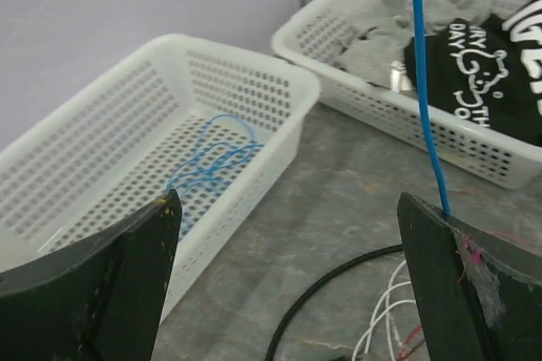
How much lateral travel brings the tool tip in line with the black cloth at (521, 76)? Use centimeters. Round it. Right 21 centimeters
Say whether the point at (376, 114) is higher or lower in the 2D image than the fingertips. Higher
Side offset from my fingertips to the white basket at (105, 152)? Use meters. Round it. Left 0.23 meters
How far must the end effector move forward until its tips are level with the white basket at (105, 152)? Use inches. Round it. ~10 inches
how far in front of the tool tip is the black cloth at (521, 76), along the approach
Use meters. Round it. ~0.21 meters
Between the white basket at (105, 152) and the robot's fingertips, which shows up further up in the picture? The white basket at (105, 152)
